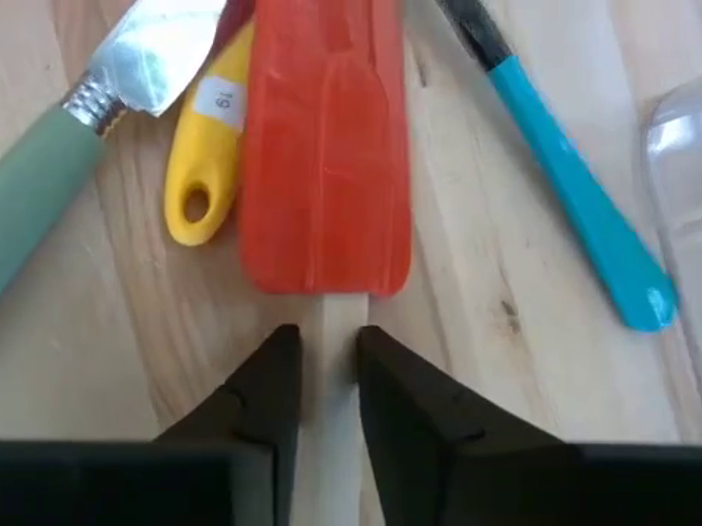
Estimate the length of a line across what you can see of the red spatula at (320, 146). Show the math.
Real size ≈ 3.7 cm
Opposite edges: (243, 146), (409, 146)
Size in pixels = 409 − 243 = 166 px
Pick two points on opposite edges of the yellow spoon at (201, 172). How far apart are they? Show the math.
Real size ≈ 4.1 cm
Opposite edges: (193, 245), (216, 57)
Size in pixels = √((216 − 193)² + (245 − 57)²) = 189 px
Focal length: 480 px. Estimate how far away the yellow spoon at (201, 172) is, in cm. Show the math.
Distance = focal length × real size / size in pixels = 480 × 4.1 / 189 = 10.4 cm
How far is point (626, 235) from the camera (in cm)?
14.5
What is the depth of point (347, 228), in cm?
9.7
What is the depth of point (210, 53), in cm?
10.4
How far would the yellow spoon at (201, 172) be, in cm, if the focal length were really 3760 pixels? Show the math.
Distance = focal length × real size / size in pixels = 3760 × 4.1 / 189 = 81.6 cm
